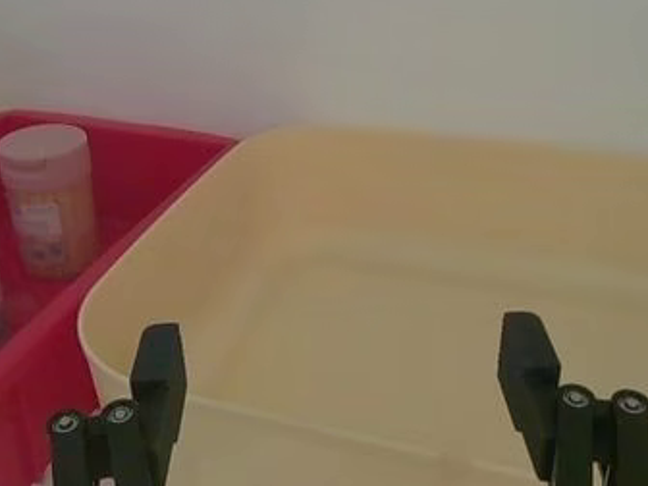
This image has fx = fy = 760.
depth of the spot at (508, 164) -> 438mm
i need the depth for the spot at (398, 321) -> 422mm
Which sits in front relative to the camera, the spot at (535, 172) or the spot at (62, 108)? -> The spot at (535, 172)
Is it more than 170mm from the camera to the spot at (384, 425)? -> Yes
